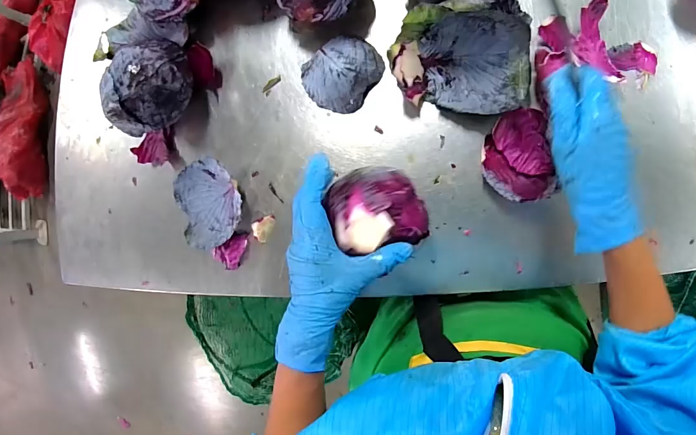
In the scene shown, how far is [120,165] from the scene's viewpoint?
0.56 metres

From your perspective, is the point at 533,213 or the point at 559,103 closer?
the point at 559,103

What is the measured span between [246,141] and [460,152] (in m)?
0.28

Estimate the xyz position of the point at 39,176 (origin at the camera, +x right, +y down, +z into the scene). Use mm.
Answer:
(-1600, -199, 1554)

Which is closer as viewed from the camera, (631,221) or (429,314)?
(631,221)

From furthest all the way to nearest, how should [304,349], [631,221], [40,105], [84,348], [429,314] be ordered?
1. [84,348]
2. [40,105]
3. [429,314]
4. [304,349]
5. [631,221]

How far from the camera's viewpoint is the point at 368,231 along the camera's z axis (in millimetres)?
365

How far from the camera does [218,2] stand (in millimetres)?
517

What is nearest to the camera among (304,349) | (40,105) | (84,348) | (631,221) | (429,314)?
(631,221)

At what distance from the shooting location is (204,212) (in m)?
0.52

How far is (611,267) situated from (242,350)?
2.186ft

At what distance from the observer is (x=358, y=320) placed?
0.63 m

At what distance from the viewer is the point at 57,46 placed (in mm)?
1006

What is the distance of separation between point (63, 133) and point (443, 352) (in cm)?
74.8

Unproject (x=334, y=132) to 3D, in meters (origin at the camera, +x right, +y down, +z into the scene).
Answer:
(-0.017, -0.105, 0.481)

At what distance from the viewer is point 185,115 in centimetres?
53.8

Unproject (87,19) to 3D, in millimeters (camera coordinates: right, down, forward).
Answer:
(-535, -384, 585)

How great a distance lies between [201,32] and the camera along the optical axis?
0.53 metres

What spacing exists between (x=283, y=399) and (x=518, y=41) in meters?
0.45

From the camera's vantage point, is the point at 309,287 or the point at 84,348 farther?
the point at 84,348

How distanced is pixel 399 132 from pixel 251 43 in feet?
0.82

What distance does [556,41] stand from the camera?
1.319 feet

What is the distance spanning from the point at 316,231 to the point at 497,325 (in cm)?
23.1
